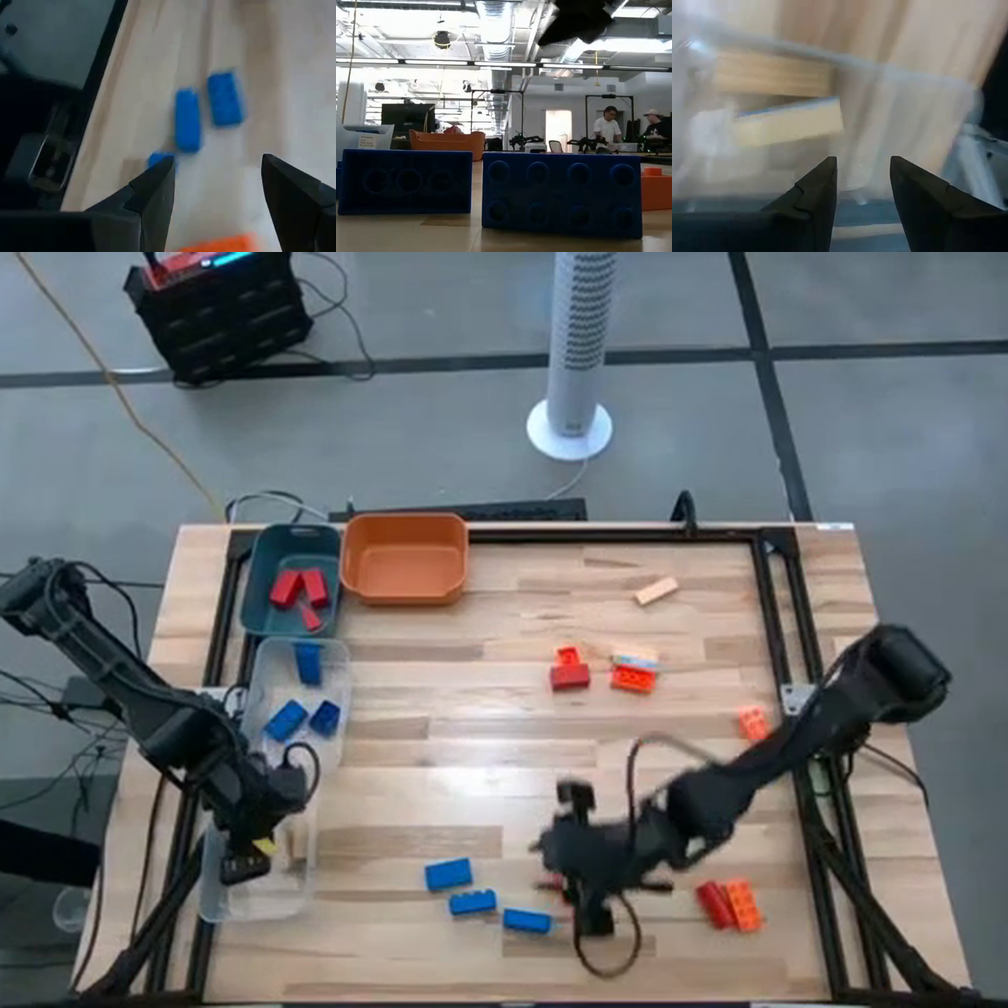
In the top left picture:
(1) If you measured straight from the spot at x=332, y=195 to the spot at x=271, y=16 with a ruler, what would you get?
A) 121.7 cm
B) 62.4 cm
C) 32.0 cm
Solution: C)
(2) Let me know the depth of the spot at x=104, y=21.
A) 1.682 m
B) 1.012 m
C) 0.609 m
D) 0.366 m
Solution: D)
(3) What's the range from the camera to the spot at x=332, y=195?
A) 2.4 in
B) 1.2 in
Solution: A)
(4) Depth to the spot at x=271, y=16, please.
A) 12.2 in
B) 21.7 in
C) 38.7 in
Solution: A)
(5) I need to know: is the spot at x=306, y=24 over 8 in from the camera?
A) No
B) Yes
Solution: B)
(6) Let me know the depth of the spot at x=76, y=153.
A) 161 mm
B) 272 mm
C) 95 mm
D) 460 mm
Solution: B)
